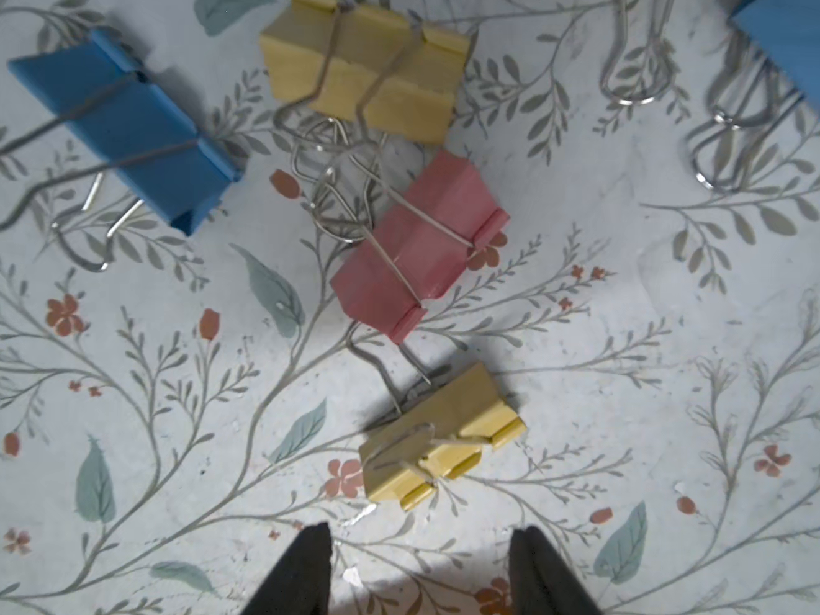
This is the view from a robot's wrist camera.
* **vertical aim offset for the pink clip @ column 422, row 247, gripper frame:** Up by 1.9 inches.
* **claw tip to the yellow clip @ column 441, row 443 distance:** 1.3 inches.
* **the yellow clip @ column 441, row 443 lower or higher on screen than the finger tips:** Higher.
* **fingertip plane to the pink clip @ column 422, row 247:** 2.1 inches.
